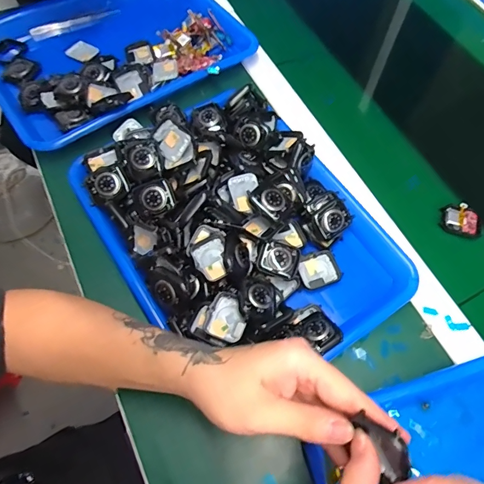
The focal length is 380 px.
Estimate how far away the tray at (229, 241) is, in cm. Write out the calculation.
Edge pixels: (127, 124), (331, 358)
Physical span ≈ 32.6 cm
Apparent span = √((331 − 127)² + (358 − 124)²) = 310 px
Depth = focal length × physical span ÷ apparent span = 380 × 32.6 ÷ 310 = 40.0 cm
